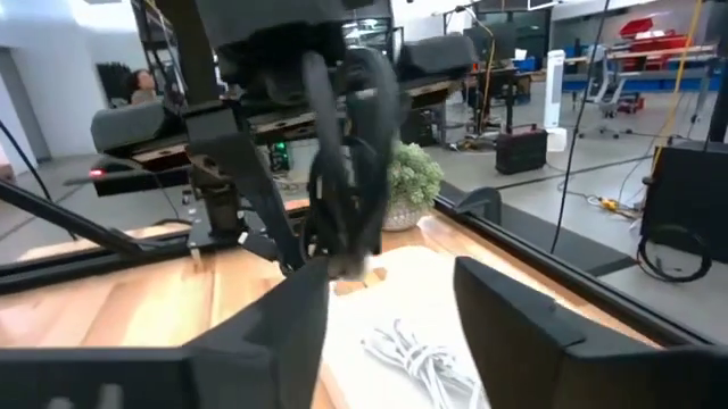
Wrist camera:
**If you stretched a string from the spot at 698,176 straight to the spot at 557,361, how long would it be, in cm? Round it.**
228

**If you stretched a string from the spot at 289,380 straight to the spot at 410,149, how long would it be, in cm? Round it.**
52

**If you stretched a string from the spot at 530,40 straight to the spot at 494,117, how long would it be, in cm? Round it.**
134

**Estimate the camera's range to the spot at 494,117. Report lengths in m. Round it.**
4.42

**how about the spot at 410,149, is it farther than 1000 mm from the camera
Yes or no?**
no

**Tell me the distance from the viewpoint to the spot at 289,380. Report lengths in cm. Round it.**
6

